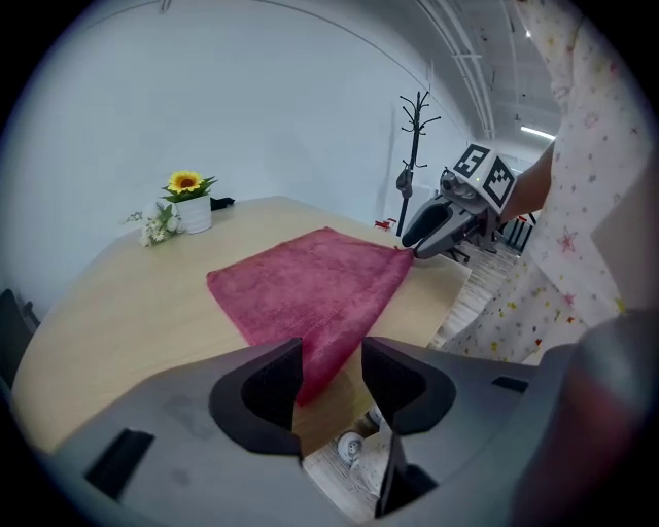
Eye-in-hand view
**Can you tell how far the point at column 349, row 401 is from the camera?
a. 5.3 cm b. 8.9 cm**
b

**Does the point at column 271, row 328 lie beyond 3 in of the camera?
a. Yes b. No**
a

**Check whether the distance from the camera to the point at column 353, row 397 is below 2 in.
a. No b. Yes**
a

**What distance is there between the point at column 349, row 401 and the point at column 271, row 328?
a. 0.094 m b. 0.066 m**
a

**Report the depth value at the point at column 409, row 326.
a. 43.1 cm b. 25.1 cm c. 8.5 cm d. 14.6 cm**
d

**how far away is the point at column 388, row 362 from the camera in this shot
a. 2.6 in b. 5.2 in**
a

